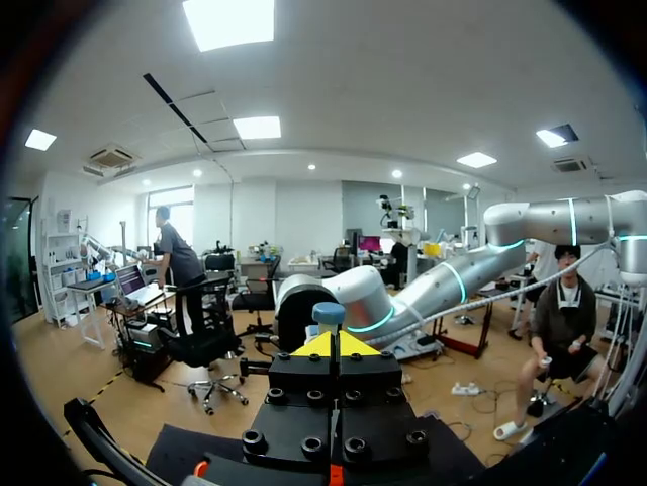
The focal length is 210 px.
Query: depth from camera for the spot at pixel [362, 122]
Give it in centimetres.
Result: 237 cm
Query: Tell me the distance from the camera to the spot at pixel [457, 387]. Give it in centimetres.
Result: 125 cm
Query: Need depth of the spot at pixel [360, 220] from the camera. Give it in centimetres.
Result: 526 cm
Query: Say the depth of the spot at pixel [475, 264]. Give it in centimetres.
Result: 39 cm
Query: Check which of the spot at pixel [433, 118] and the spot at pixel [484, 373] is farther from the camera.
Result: the spot at pixel [433, 118]
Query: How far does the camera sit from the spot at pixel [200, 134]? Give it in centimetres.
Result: 217 cm
